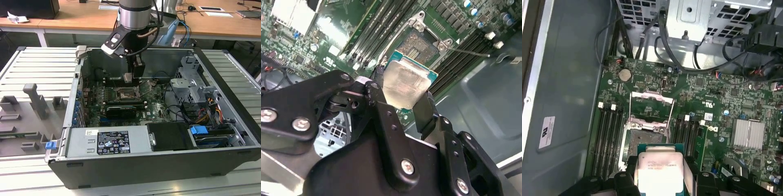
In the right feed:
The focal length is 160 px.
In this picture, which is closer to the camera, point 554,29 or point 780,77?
point 554,29

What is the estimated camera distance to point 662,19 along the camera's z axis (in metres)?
0.204

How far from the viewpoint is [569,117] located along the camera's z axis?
197 mm

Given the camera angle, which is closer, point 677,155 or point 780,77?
point 677,155

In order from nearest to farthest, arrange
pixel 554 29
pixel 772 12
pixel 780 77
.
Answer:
pixel 554 29
pixel 772 12
pixel 780 77

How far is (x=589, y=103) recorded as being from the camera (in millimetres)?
247

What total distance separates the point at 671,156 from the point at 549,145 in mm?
125

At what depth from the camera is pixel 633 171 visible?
12.1 cm

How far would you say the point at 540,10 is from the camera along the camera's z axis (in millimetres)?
122

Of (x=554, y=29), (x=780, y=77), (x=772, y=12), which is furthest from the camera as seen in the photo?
(x=780, y=77)

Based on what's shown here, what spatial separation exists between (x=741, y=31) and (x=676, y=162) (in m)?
0.221

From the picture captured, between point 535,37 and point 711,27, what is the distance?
23.1 cm

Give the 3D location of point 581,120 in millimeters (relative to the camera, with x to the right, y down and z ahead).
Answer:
(-100, 29, 229)

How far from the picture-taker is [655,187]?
153 millimetres

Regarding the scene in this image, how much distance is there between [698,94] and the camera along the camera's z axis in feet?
0.870

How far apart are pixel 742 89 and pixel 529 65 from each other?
0.281 metres

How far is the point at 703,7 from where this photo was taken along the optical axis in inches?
7.41

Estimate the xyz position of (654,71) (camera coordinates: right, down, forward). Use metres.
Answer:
(0.005, -0.047, 0.269)

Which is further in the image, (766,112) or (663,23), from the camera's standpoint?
(766,112)

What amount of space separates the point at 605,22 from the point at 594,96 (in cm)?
12.0

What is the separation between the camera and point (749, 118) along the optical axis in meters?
0.260

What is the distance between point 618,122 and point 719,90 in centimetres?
17.2

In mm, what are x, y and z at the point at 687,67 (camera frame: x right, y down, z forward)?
(58, -52, 265)
